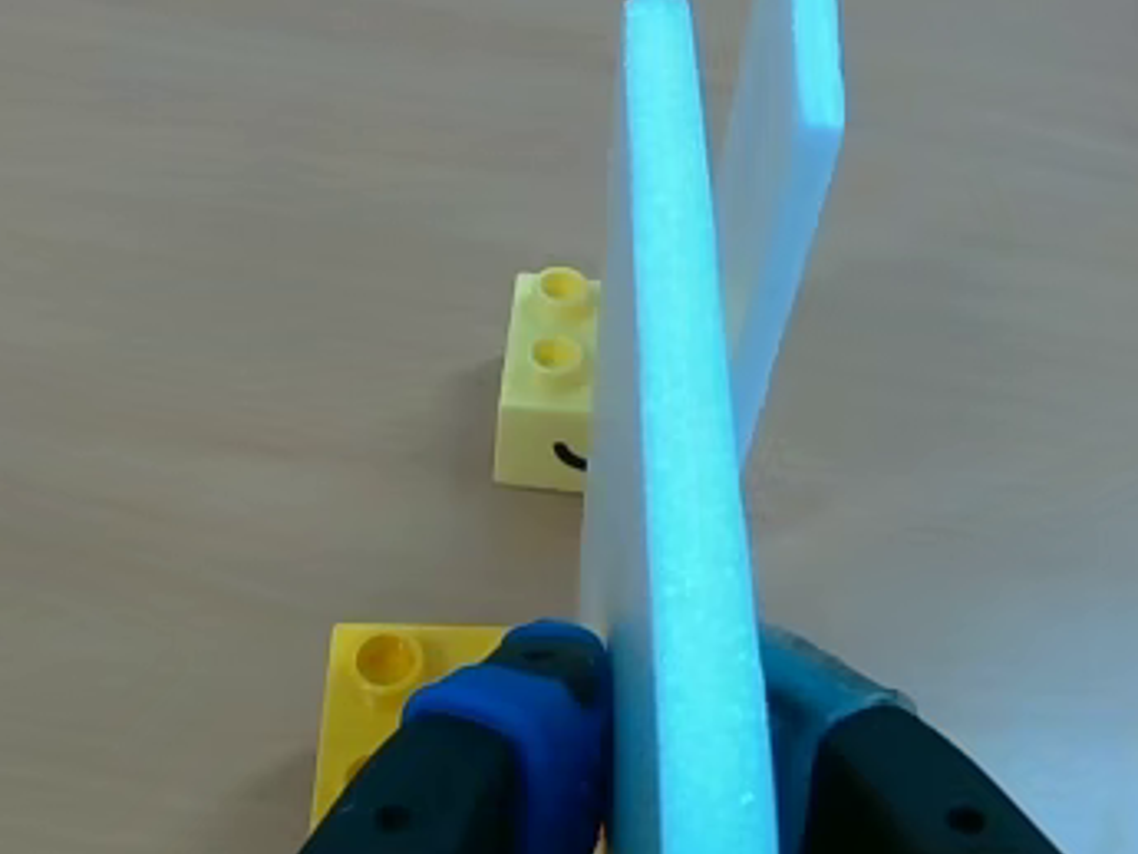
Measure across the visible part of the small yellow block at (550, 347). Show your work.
Actual size ~ 3.7 cm
Edges: (537, 489), (558, 269)
Apparent size = sqrt((558 - 537)**2 + (489 - 269)**2) = 221 px
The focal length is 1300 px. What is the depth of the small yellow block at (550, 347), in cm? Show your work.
Distance = focal length * actual size / apparent size = 1300 * 3.7 / 221 = 21.8 cm
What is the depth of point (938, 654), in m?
0.205
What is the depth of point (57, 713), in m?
0.186
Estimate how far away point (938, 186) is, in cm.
26.9
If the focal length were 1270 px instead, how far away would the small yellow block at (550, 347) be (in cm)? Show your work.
Distance = focal length * actual size / apparent size = 1270 * 3.7 / 221 = 21.3 cm
